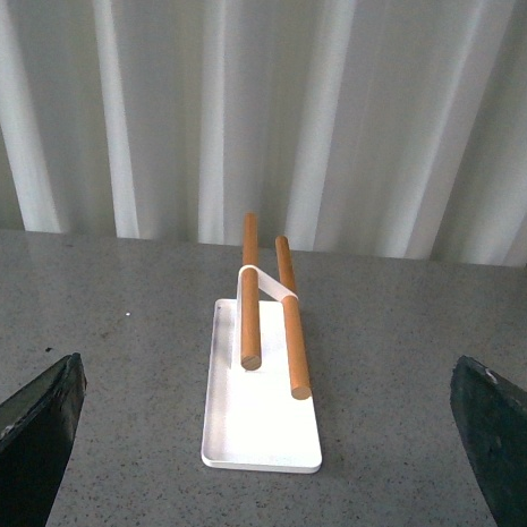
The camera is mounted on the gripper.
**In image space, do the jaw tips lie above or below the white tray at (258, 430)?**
above

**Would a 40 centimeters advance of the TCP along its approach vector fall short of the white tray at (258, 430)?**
no

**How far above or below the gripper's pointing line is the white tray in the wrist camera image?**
down: 26.2 centimeters

